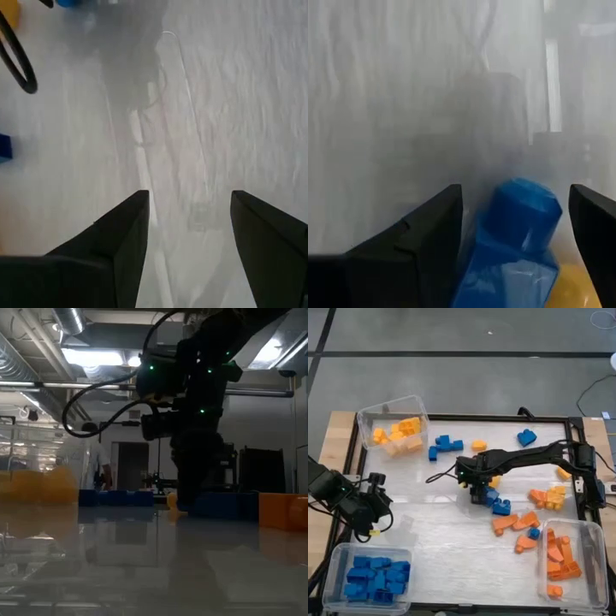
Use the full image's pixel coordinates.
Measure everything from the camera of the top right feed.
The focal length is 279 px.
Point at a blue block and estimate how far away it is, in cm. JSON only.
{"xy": [516, 227], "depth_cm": 10.0}
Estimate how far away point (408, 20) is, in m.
0.112
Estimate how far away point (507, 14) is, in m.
0.112
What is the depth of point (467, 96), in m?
0.117
